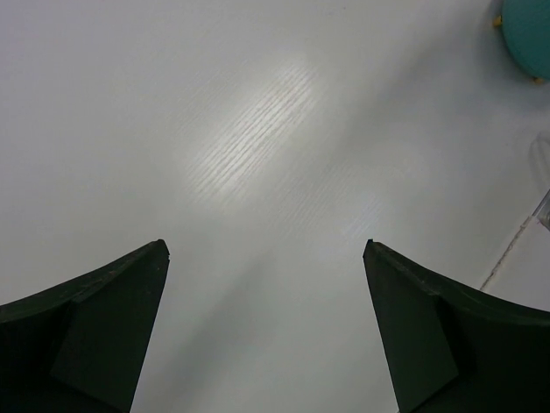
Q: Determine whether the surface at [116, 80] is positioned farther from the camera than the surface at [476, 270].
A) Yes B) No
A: B)
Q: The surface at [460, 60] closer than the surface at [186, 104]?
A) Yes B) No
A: B)
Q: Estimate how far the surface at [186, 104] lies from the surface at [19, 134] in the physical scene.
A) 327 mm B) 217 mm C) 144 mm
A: C)
